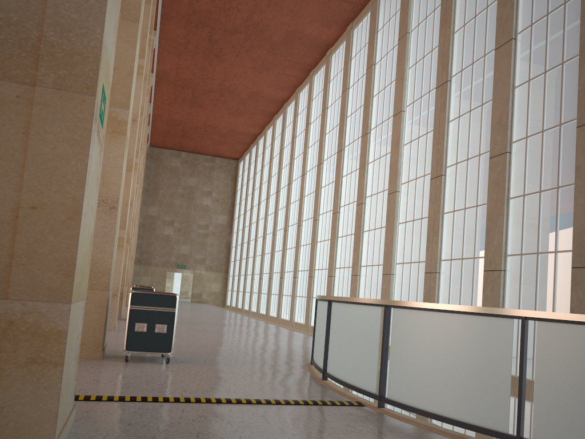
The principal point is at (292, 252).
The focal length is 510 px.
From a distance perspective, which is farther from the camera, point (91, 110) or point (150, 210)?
point (150, 210)

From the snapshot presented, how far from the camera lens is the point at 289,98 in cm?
4025

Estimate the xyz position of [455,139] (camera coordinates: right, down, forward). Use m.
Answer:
(5.73, -4.00, 17.83)

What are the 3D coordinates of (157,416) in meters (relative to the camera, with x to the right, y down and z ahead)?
(-1.75, 2.13, 6.56)

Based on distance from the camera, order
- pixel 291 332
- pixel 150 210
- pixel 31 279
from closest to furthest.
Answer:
pixel 31 279
pixel 291 332
pixel 150 210

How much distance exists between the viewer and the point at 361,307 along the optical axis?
29.6ft

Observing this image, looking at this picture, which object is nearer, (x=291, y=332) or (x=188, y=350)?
(x=188, y=350)

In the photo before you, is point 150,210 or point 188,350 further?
point 150,210

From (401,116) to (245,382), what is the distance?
51.2 ft

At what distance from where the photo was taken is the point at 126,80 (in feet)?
37.9

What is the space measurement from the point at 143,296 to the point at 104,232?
5.60ft

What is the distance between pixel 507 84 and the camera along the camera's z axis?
599 inches

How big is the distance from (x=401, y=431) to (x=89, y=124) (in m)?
5.41

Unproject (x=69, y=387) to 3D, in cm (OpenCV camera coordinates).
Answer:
(-241, 146, 547)

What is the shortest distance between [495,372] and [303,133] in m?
31.1

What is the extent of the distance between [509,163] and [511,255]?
2.75 metres

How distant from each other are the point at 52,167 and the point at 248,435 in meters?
3.70

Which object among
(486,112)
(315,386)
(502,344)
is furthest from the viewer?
(486,112)

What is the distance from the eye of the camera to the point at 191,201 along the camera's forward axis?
58.8 metres

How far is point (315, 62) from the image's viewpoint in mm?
33745

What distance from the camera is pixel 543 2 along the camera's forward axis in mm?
14362

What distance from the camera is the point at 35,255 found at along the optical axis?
4806mm

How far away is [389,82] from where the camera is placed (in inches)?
920
